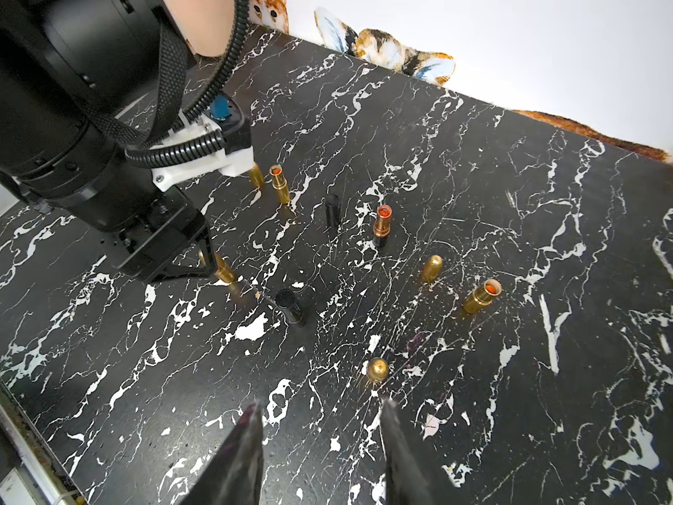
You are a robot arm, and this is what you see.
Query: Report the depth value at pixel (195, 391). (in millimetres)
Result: 308 mm or so.
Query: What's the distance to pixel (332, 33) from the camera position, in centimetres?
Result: Roughly 57.0 cm from the viewpoint.
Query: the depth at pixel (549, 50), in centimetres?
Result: It's roughly 41.1 cm from the lens.
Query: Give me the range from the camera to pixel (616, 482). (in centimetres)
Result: It's about 26.4 cm away.
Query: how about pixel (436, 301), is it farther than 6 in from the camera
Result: Yes.
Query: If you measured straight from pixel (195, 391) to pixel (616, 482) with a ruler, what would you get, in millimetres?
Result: 415 mm or so.
